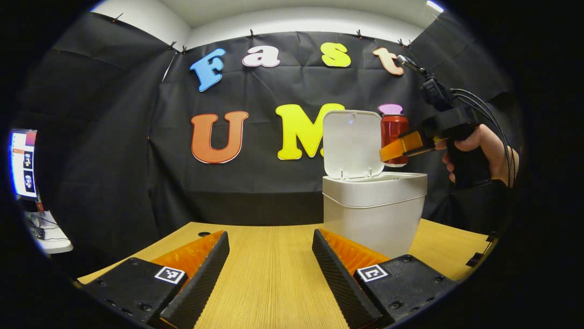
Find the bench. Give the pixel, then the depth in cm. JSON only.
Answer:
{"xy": [264, 287], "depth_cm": 28.5}

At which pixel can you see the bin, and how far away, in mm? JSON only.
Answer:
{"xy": [374, 212], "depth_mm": 246}

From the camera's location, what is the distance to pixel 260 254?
0.45 metres

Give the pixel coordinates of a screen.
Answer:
(23, 164)

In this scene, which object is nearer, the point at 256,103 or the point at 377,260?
the point at 377,260

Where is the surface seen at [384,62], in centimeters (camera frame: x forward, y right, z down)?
(81.5, 64.0, -74.8)

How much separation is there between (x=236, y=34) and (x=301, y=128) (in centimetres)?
94.9

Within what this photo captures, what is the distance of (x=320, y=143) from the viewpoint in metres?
0.82

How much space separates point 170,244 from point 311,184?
2.180ft

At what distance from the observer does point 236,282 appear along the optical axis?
0.951 feet

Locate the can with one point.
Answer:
[394,128]

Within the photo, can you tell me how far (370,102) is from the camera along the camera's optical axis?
0.82m

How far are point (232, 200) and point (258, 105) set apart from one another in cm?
54.2

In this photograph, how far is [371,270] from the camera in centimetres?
7.0

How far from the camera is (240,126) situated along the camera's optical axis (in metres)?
0.78

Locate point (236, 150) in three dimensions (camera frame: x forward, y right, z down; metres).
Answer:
(0.777, -0.261, -0.074)

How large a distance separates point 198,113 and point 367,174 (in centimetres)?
83.2

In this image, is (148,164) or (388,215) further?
(148,164)

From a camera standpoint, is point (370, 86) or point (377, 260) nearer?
point (377, 260)

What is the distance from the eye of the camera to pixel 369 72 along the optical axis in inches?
32.50

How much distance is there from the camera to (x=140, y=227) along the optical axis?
0.55 metres
